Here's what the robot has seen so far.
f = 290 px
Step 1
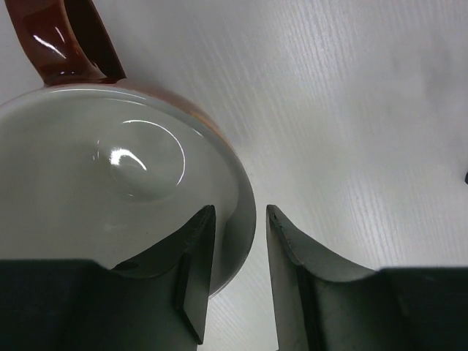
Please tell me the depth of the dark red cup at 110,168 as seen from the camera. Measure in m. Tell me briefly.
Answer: Roughly 0.171 metres from the viewpoint.
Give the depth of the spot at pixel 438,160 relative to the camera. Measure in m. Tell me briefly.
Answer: Somewhere near 0.215 metres.
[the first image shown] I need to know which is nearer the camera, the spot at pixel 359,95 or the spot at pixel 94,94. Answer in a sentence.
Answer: It looks like the spot at pixel 94,94 is nearer.
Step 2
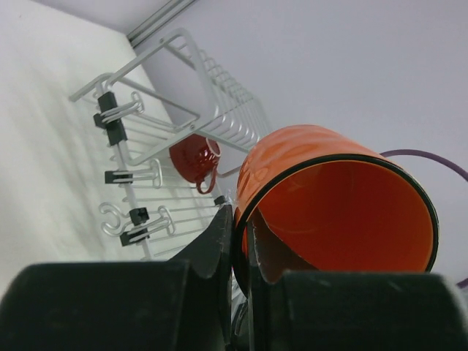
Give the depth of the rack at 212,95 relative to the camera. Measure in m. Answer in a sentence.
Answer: The camera is 0.381 metres from the rack at 212,95.
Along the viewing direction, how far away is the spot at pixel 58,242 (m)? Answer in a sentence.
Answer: I'd say 0.365 metres.
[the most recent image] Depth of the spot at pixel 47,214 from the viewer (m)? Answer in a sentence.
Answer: It's 0.369 metres away.
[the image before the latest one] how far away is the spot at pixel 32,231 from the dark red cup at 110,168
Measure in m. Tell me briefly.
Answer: Somewhere around 0.055 metres.
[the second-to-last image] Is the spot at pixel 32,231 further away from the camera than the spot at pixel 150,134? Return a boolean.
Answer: false
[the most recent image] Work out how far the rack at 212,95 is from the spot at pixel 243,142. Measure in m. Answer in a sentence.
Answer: It's about 0.143 metres.
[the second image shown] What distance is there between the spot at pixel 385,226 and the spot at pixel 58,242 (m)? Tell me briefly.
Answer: approx 0.383 metres
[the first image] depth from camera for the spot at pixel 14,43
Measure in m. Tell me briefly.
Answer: 0.147 metres or so.
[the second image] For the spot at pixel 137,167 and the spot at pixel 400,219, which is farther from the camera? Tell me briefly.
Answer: The spot at pixel 137,167, I'd say.
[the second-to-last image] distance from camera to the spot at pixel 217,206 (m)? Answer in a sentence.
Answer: Its depth is about 0.144 metres.
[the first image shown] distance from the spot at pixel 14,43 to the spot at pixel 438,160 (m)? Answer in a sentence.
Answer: It's about 0.282 metres.
